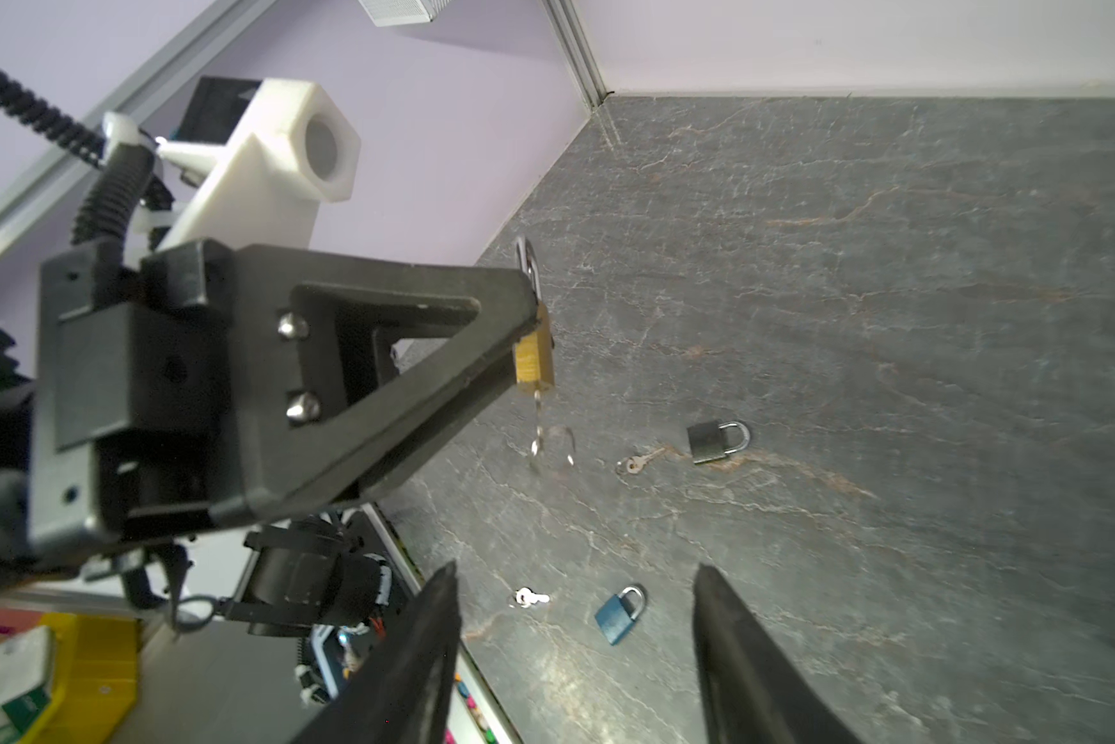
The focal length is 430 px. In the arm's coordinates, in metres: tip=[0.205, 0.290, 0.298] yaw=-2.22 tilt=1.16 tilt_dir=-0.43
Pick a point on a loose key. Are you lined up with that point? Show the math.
Loose key: pixel (639, 460)
Where the gripper would land, going straight down: (754, 655)
Offset right in the picture ≈ -0.068 m
Offset up in the picture ≈ 0.146 m
Picture right, in the arm's axes = (cos(yaw), sin(yaw)) = (cos(-2.22), sin(-2.22)) = (-0.605, -0.797)
Picture up, in the arm's axes = (-sin(yaw), cos(yaw)) = (0.797, -0.605)
Move = offset right · picture right + offset up · picture up = -0.068 · (-0.605, -0.797) + 0.146 · (0.797, -0.605) = (0.158, -0.034) m
Target = tip + move = (0.205, 0.290) + (0.158, -0.034) = (0.363, 0.256) m
Distance to move = √(0.158² + (-0.034)²) = 0.162 m
Lined up (within 0.02 m)? 0.162 ≥ 0.02, so no
